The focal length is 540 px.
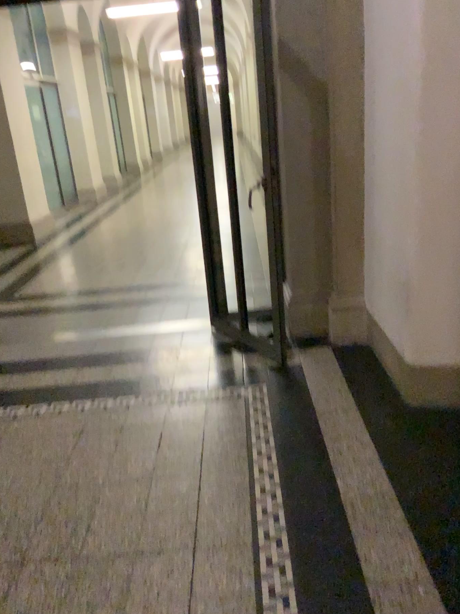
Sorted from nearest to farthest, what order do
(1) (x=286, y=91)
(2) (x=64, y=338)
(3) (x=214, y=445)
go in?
(3) (x=214, y=445) → (1) (x=286, y=91) → (2) (x=64, y=338)

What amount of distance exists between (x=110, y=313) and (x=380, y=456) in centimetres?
248

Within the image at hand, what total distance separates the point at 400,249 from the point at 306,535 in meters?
1.30

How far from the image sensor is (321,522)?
1896 millimetres

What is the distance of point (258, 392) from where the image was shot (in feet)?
9.22

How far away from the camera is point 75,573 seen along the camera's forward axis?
180cm

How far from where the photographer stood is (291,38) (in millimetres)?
2914

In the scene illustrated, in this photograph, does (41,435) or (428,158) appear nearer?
(428,158)

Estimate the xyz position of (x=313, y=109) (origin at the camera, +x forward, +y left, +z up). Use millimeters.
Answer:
(3008, -469, 1099)

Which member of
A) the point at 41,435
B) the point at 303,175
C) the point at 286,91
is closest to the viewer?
the point at 41,435

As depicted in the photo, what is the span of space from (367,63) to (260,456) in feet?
6.38

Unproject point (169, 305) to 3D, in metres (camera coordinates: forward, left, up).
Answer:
(4.13, 0.46, 0.01)

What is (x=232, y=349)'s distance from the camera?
3315mm

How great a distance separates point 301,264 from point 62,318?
1.86m

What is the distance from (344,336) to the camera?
11.0ft

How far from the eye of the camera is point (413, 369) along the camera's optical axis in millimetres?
2630

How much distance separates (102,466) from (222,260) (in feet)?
5.32

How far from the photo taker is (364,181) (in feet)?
9.76

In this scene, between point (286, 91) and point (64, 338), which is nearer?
point (286, 91)

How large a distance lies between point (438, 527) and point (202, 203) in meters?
2.48

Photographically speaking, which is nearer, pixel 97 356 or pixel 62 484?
pixel 62 484

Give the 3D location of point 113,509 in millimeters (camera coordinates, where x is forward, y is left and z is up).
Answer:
(2069, 443, -767)

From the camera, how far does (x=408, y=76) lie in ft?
6.97
